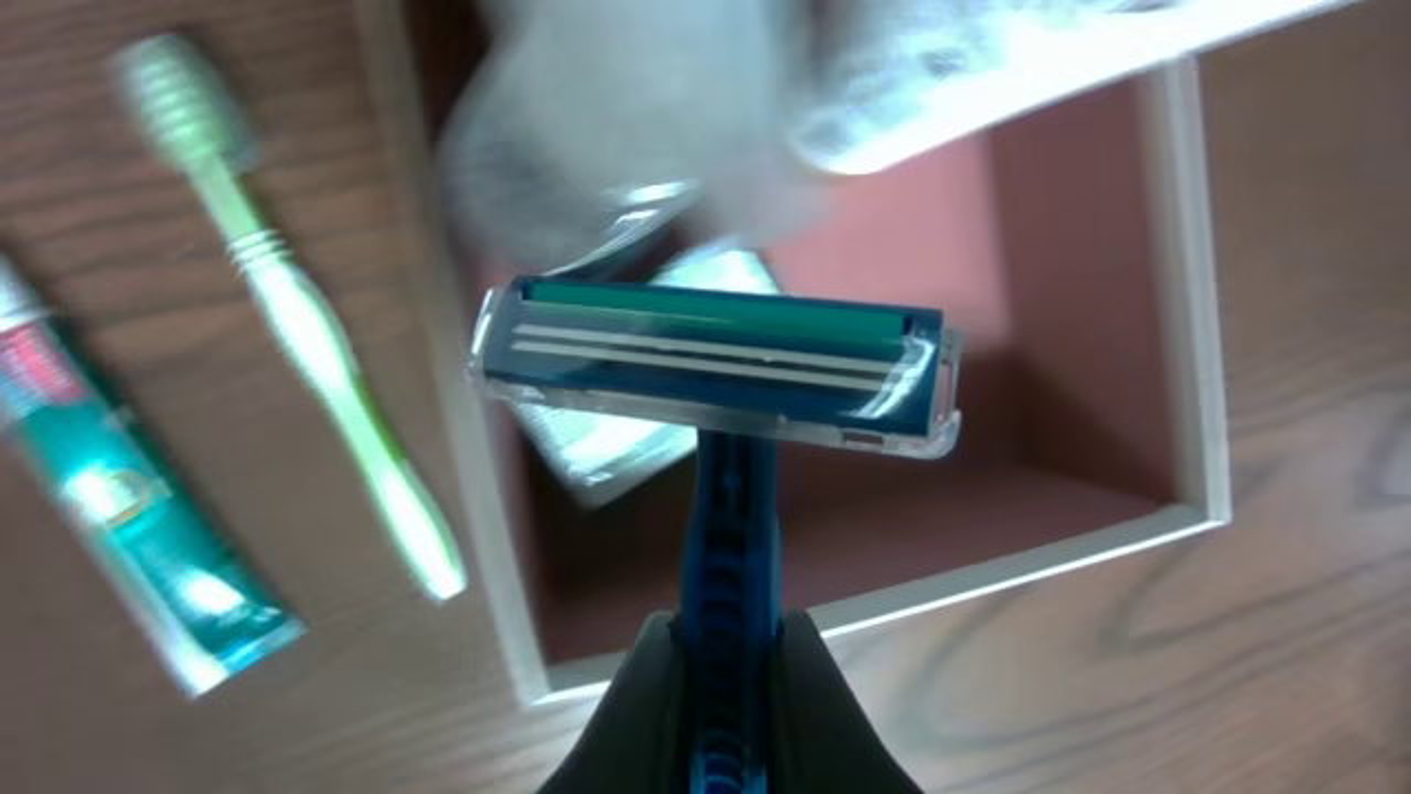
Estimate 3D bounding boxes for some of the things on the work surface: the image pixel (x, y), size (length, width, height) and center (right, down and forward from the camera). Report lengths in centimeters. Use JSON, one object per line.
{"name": "green toothbrush", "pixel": [186, 111], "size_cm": [19.6, 2.6, 1.8], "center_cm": [-12.7, -2.0, 22.7]}

